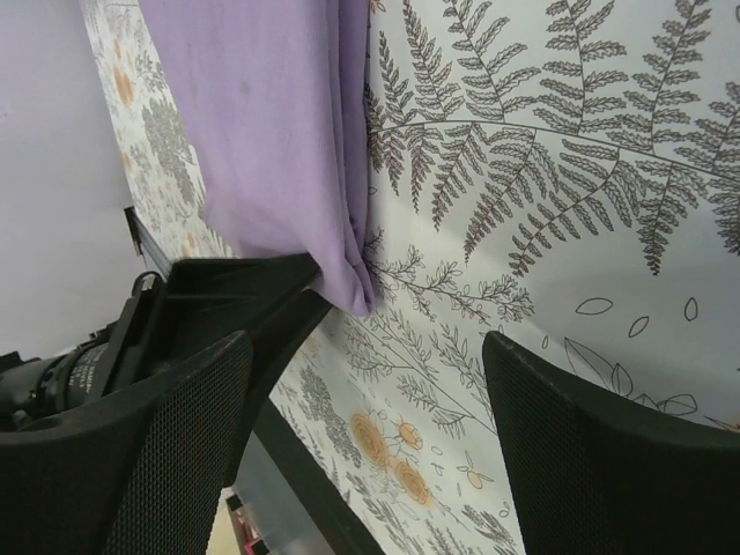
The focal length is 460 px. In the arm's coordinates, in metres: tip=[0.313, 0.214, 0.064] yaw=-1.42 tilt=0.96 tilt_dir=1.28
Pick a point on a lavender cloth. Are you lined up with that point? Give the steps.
Lavender cloth: at (266, 74)
Going straight down, the gripper lands at: (472, 292)
Gap right in the picture ≈ -0.096 m
Gap up in the picture ≈ 0.072 m
Picture right, in the arm's axes = (cos(yaw), sin(yaw)) = (cos(-1.42), sin(-1.42)) = (0.150, -0.989)
Picture up, in the arm's axes = (-sin(yaw), cos(yaw)) = (0.989, 0.150)
Move = gap right · picture right + gap up · picture up = -0.096 · (0.150, -0.989) + 0.072 · (0.989, 0.150) = (0.057, 0.106) m
New position = tip + move = (0.313, 0.214) + (0.057, 0.106) = (0.370, 0.320) m
Length of the move = √(0.057² + 0.106²) = 0.120 m
Lined up (within 0.02 m)? 0.120 ≥ 0.02, so no
